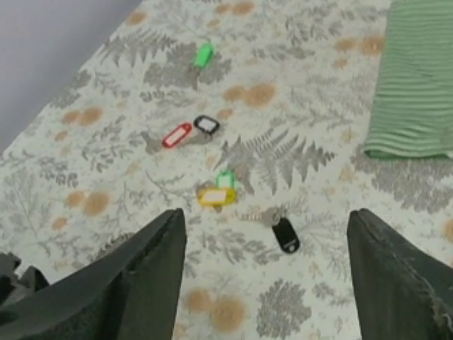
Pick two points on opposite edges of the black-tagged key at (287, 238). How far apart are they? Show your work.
Physical size: about 3.7 cm
Endpoints: (279, 222), (294, 251)
Size in the image = sqrt((294 - 279)^2 + (251 - 222)^2) = 33 px
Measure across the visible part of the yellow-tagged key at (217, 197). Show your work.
Physical size: about 4.6 cm
Endpoints: (197, 197), (234, 197)
Size in the image = 234 - 197 = 37 px
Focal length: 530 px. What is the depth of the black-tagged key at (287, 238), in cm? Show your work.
Depth = focal length * physical size / size in the image = 530 * 3.7 / 33 = 59.4 cm
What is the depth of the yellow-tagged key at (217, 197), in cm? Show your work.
Depth = focal length * physical size / size in the image = 530 * 4.6 / 37 = 65.9 cm
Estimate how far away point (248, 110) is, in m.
0.73
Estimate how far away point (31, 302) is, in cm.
8.3
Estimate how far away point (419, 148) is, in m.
0.59
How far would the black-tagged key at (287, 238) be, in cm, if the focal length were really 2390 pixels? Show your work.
Depth = focal length * physical size / size in the image = 2390 * 3.7 / 33 = 268.0 cm
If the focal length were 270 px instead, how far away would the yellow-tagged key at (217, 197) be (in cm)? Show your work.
Depth = focal length * physical size / size in the image = 270 * 4.6 / 37 = 33.6 cm
